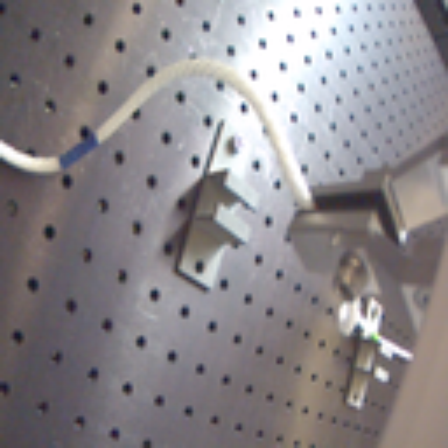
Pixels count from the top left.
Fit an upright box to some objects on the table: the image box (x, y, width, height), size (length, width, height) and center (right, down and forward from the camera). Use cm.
gray metal bracket: [178, 122, 81, 168]; [8.4, 3.1, 2.9]; [0.1, -0.9, 24.9] cm

